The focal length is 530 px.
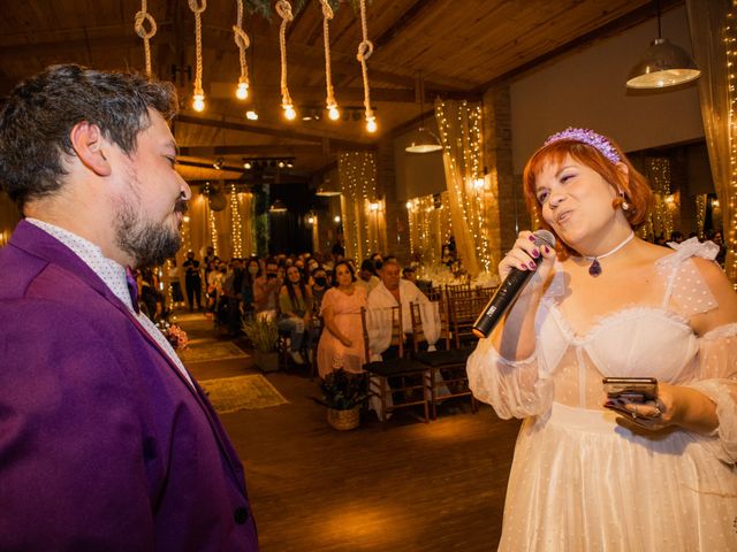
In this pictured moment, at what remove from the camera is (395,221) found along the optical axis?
13352 millimetres

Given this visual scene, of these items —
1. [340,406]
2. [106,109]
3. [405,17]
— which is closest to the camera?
[106,109]

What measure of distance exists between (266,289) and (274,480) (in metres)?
5.09

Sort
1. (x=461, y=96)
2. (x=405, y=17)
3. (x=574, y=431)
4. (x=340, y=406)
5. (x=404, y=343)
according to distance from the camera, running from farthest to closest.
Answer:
(x=461, y=96) → (x=405, y=17) → (x=404, y=343) → (x=340, y=406) → (x=574, y=431)

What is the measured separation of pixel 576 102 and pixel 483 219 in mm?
2409

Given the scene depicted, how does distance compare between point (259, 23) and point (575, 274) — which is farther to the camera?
point (259, 23)

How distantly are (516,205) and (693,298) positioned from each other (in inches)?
309

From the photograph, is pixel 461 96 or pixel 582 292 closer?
pixel 582 292

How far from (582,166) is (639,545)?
102cm

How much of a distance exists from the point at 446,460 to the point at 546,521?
8.36 feet

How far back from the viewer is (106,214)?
94 centimetres

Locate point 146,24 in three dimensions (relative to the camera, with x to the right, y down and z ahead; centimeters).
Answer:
(-304, -345, 729)

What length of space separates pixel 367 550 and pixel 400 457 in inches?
49.0

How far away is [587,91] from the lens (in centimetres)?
761

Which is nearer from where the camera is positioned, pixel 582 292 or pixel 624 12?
pixel 582 292

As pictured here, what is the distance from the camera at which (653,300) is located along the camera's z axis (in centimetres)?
148

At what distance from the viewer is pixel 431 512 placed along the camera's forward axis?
3162 mm

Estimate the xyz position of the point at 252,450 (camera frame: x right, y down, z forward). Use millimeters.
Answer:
(-951, 1433, 4367)

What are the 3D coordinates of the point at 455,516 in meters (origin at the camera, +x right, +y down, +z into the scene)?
(0.50, 1.40, 3.09)

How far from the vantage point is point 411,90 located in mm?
9328

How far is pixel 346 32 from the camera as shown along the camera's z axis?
293 inches

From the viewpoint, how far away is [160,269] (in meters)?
14.1

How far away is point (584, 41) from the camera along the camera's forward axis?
728 centimetres
